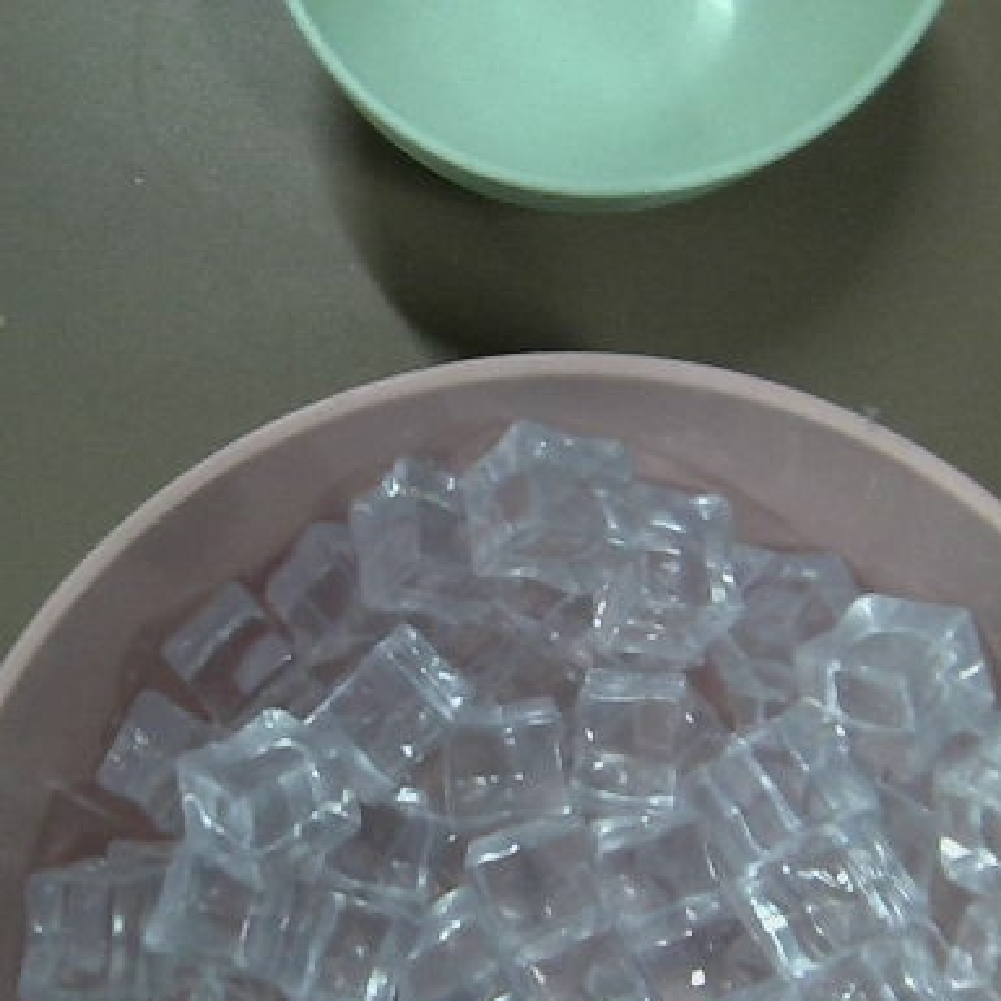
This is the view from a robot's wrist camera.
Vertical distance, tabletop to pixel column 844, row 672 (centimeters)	7
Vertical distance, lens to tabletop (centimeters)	28
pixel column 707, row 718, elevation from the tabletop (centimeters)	5
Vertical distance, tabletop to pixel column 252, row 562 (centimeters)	6
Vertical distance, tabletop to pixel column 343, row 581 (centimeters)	6
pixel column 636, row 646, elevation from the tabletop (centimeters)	6
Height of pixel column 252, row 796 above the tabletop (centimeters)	7
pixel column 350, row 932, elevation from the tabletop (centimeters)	6
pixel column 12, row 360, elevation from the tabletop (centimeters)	0
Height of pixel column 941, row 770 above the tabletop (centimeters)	7
